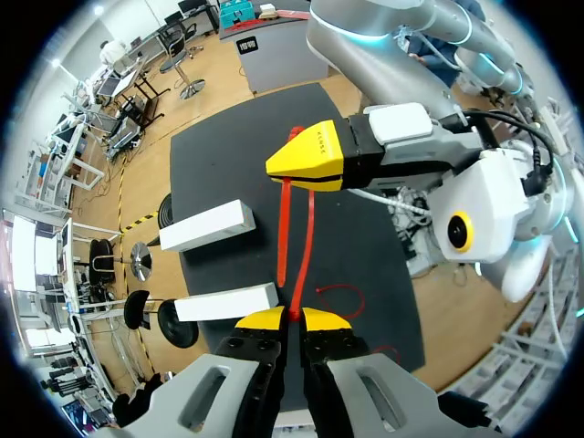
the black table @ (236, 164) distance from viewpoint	23.8 inches
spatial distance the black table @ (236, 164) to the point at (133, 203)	70.6 inches
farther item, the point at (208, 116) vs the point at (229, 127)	the point at (208, 116)
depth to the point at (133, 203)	59.7 inches
